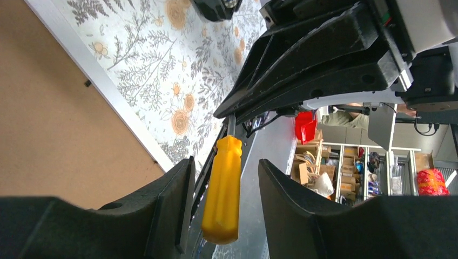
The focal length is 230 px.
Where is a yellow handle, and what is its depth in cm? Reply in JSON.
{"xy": [220, 220], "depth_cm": 10.5}
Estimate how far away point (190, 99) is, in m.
0.41
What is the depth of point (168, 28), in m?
0.35
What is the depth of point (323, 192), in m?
3.42
